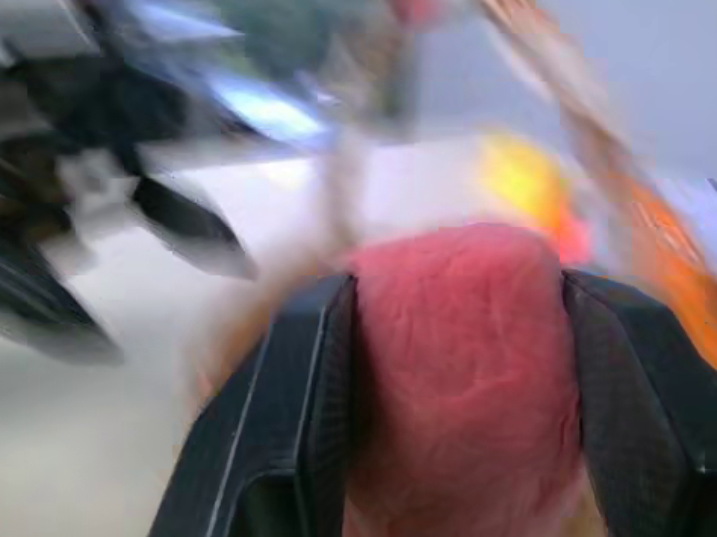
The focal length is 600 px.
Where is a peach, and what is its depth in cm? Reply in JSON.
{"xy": [460, 386], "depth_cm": 8.1}
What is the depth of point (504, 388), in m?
0.081
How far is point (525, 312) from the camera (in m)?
0.087
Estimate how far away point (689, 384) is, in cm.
6.4
